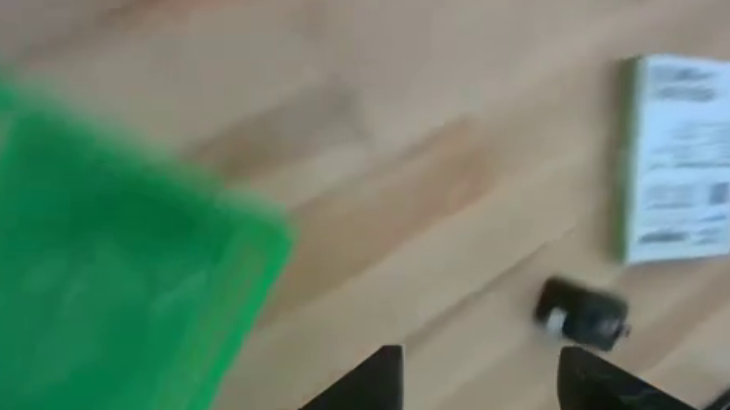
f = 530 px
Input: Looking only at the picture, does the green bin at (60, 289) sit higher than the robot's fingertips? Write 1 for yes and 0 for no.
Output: 1
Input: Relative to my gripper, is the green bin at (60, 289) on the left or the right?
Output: left
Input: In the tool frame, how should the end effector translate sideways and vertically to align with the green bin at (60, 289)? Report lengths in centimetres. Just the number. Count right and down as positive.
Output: [-16.6, 2.3]
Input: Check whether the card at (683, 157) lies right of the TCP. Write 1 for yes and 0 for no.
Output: 1
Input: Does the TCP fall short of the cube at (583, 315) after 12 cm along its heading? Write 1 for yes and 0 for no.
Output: 1
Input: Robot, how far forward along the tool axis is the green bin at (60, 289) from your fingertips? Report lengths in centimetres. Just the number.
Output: 10.3
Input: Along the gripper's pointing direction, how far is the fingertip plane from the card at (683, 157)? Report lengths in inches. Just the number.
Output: 8.6
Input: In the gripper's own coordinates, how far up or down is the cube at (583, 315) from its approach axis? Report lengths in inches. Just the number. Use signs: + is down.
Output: 2.3
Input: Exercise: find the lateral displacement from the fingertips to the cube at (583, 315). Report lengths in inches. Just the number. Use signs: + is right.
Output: 2.7
